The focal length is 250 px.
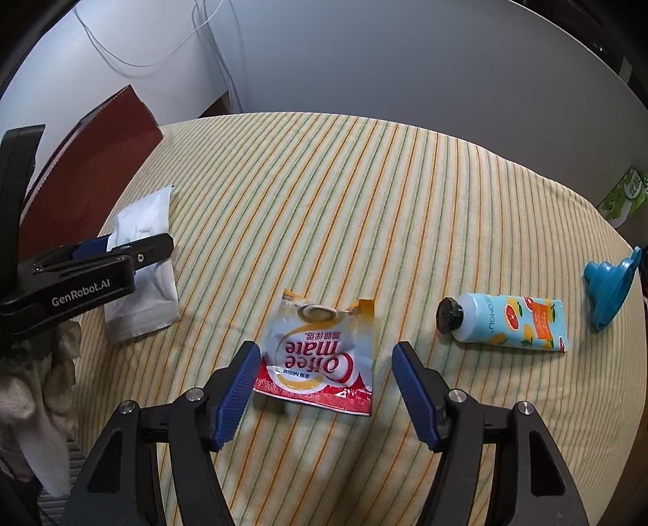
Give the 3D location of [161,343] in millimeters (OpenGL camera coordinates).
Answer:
(-109, -42, -138)

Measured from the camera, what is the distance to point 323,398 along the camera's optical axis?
0.114 meters

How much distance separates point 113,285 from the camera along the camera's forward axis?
0.301 ft

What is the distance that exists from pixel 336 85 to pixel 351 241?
53.4 centimetres

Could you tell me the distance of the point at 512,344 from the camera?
102 mm

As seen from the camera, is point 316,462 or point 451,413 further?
point 316,462

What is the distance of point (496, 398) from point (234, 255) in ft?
0.597

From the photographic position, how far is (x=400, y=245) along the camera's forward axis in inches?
5.69

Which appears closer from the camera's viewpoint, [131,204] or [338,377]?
[338,377]

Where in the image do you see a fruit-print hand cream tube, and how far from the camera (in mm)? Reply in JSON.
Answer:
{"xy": [506, 324], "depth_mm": 101}

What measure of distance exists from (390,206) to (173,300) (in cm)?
15.5

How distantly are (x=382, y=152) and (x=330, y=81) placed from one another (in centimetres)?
46.1

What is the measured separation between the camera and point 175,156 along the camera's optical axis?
214 millimetres

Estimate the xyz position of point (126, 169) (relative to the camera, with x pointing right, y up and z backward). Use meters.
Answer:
(-0.238, 0.133, -0.207)

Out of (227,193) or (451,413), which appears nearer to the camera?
(451,413)

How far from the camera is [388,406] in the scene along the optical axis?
0.112 metres

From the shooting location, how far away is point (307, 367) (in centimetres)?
12.1

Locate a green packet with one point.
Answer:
(624,198)

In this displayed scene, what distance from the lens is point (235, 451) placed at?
0.359 feet
